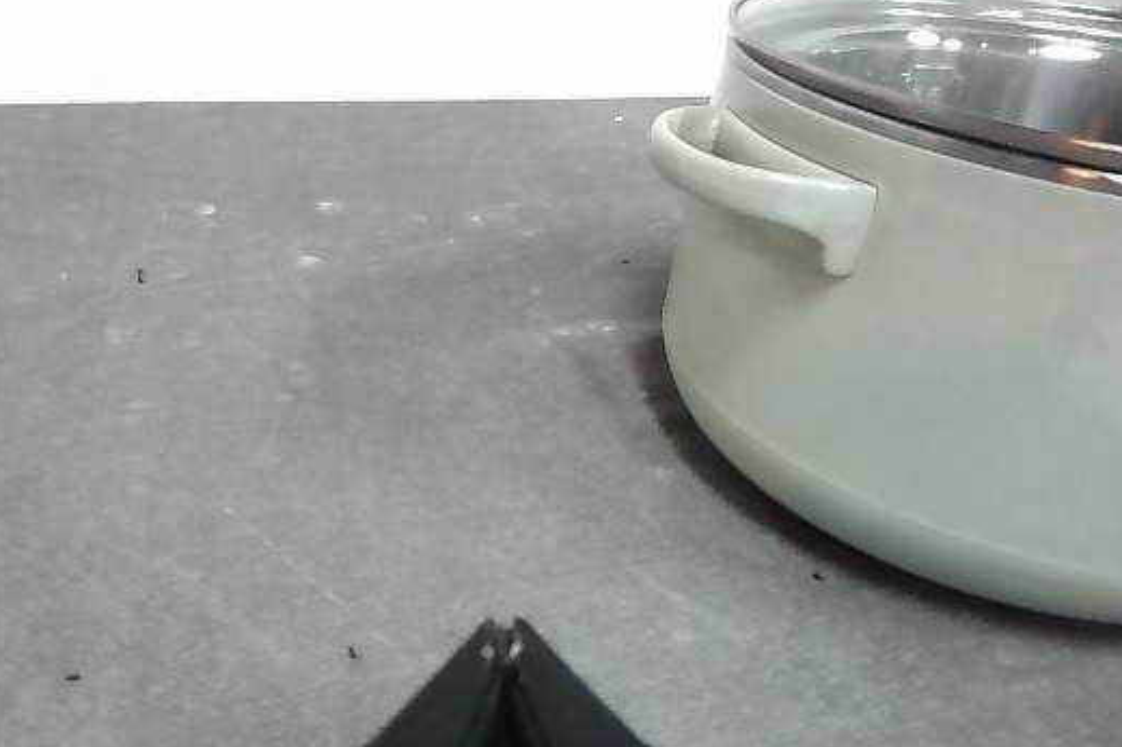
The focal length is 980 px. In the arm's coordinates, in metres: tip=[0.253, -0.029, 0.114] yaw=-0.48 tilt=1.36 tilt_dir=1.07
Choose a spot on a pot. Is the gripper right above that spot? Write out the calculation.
Pot: at (922, 303)
Spot straight below the gripper: below the picture
Gap right in the picture ~ 0.107 m
Gap up in the picture ~ 0.131 m
Picture right, in the arm's axes = (cos(yaw), sin(yaw)) = (cos(-0.48), sin(-0.48)) = (0.887, -0.462)
Picture up, in the arm's axes = (-sin(yaw), cos(yaw)) = (0.462, 0.887)
Move = gap right * picture right + gap up * picture up = 0.107 * (0.887, -0.462) + 0.131 * (0.462, 0.887) = (0.155, 0.067) m
Target = tip + move = (0.253, -0.029) + (0.155, 0.067) = (0.408, 0.038) m
Length of the move = sqrt(0.155**2 + 0.067**2) = 0.169 m
Lined up (within 0.02 m)? 0.169 >= 0.02, so no
